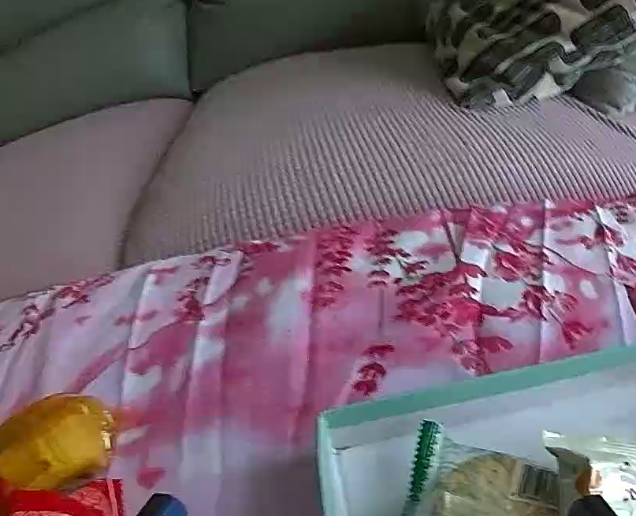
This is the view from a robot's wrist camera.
the beige snack pack near x=613, y=478 distance to camera: 0.143 meters
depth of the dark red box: not visible
camera depth of point x=199, y=187: 0.456 meters
true distance point x=197, y=417 to point x=397, y=68: 0.534 meters
round cracker pack pixel: x=487, y=510
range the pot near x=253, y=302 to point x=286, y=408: no pot visible
